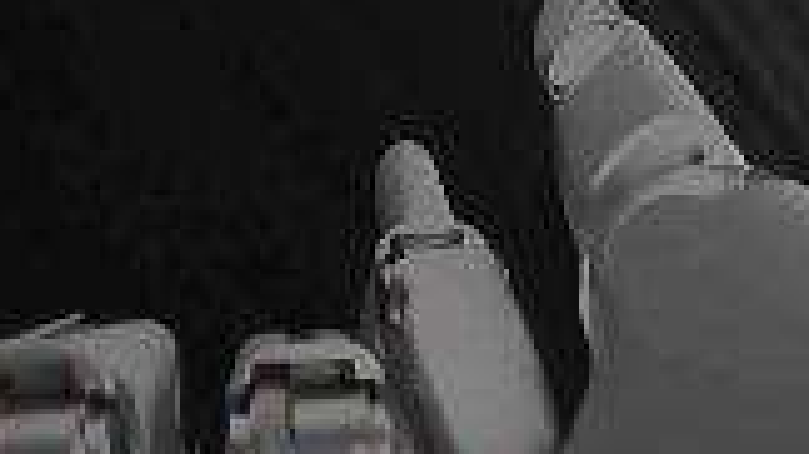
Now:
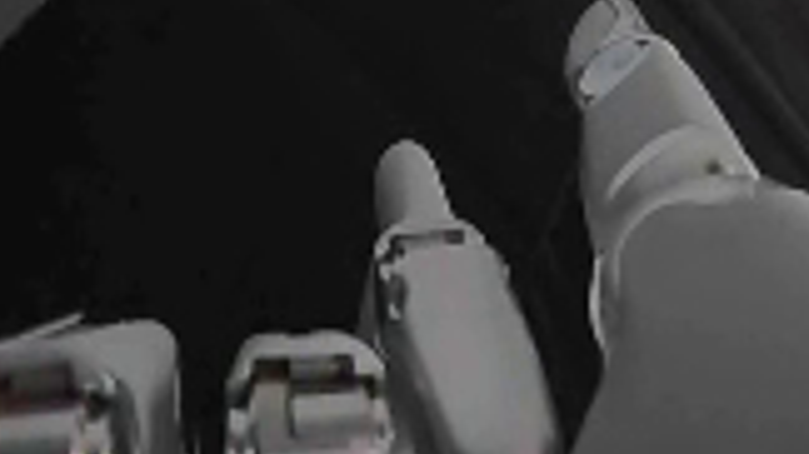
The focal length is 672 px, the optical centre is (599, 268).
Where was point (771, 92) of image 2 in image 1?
[753, 69]
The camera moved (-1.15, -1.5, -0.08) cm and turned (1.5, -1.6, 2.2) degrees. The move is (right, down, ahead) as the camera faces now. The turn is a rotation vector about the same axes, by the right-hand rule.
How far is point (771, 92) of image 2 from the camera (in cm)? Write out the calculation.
Same point in image 1: (753, 69)
Lens distortion: too large to triangulate
Estimated depth ≈ 125.9 cm
